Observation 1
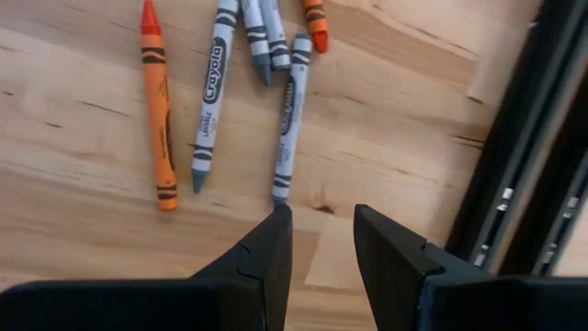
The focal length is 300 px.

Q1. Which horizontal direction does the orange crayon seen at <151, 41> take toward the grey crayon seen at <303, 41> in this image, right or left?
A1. right

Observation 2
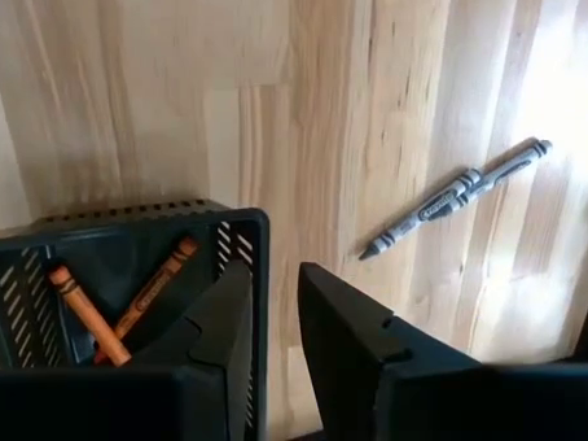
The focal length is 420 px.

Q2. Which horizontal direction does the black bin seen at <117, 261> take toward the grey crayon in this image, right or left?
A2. right

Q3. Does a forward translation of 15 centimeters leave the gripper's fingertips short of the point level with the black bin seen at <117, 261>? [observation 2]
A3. No

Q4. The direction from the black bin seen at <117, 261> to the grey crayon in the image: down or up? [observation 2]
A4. up

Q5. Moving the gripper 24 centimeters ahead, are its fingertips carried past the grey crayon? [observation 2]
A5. Yes

